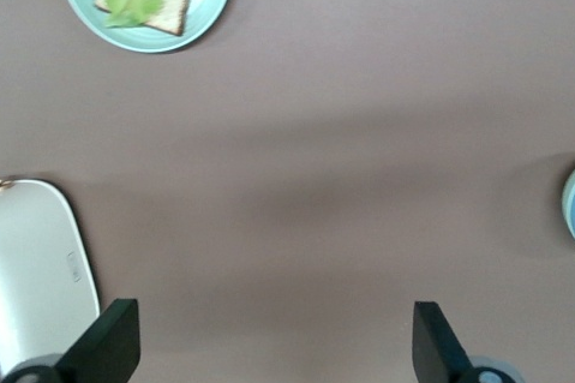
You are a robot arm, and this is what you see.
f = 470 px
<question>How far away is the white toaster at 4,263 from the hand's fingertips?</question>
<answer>445mm</answer>
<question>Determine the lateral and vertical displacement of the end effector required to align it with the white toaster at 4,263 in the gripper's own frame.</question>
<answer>left: 306mm; down: 98mm</answer>
